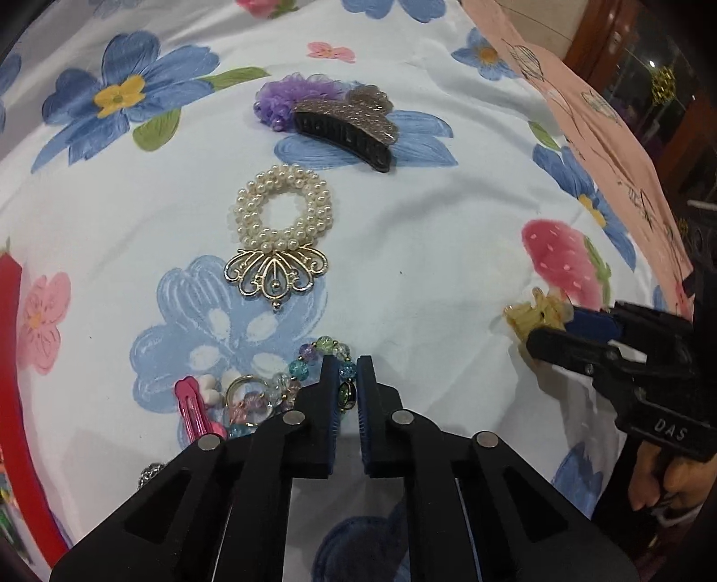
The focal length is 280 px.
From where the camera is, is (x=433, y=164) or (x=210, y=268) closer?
(x=210, y=268)

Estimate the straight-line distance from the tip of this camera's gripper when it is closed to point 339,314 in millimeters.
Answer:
25

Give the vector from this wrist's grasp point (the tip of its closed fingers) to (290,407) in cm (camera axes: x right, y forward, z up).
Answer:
(-2.3, -2.1, -1.4)

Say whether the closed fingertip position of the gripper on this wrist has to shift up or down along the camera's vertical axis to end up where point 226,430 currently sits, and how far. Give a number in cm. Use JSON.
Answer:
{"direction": "down", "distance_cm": 2.4}

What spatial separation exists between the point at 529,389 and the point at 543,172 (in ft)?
0.894

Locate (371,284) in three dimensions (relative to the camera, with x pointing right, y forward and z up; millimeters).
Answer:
(13, 140, 5)

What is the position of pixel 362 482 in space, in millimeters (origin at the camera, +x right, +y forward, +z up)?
(7, 94, -77)

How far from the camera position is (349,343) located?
12.6 cm

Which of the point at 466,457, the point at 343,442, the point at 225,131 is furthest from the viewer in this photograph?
the point at 225,131

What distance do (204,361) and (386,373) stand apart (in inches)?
3.33

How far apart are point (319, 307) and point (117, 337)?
11.3 cm

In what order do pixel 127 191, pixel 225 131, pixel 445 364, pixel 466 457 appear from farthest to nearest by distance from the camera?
pixel 225 131 > pixel 127 191 > pixel 445 364 > pixel 466 457

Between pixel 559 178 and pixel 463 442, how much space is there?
40.8 centimetres

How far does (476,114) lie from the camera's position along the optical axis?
0.908ft

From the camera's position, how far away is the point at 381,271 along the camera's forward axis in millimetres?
144

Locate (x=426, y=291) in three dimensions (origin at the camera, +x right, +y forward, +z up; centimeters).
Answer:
(4.3, 14.2, 0.2)

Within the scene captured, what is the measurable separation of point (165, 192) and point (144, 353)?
0.111m

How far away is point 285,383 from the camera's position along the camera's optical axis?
0.115 meters

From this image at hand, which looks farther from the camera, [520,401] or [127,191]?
[127,191]

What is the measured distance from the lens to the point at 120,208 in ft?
0.464

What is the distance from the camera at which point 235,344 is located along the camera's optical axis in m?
0.120

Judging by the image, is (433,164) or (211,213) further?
(433,164)

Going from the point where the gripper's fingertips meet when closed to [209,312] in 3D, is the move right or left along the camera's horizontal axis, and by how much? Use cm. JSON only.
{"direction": "left", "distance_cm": 6.7}

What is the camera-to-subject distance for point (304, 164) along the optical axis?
0.172 m

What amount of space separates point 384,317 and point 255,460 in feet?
0.296

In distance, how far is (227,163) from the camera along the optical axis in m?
0.169

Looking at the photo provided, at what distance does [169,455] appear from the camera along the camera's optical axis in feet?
0.297
